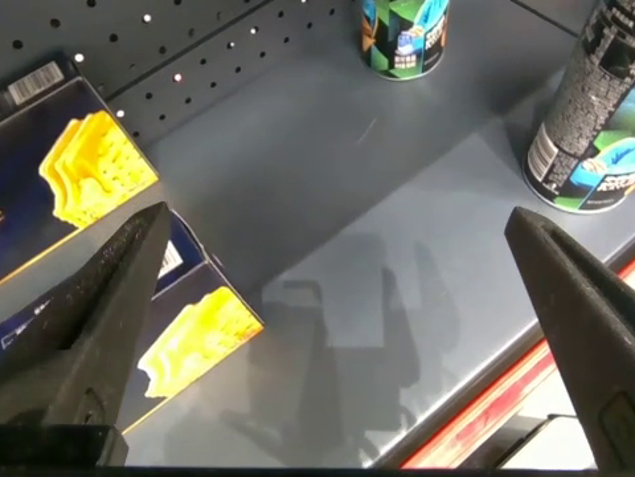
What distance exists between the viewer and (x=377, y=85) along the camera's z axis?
362 millimetres

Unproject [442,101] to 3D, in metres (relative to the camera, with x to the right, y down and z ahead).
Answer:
(0.099, -0.108, 0.349)

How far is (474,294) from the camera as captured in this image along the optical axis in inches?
10.77

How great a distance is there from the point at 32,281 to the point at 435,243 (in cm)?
28.8

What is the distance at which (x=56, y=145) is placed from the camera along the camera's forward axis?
270mm

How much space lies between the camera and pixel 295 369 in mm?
261

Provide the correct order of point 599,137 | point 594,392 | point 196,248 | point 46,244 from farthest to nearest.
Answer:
1. point 46,244
2. point 599,137
3. point 196,248
4. point 594,392

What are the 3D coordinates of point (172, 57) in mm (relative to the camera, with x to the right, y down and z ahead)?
(-107, -134, 324)

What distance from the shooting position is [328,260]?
29.3cm

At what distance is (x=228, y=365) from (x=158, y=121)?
204 mm

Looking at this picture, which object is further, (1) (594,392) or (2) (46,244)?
(2) (46,244)

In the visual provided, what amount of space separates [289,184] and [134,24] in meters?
0.15

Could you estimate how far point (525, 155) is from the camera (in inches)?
12.51

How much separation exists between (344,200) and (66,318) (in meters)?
0.24

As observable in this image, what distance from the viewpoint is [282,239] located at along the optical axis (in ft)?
1.00

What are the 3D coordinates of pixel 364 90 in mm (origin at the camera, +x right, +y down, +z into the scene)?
(39, -121, 361)

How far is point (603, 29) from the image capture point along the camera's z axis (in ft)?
0.67

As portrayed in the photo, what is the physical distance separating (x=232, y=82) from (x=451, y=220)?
213 millimetres

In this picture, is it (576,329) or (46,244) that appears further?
(46,244)

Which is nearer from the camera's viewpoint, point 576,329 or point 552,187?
point 576,329

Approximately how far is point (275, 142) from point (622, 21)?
223mm

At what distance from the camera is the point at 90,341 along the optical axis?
3.07 inches

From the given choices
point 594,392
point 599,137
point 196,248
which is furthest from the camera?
point 599,137
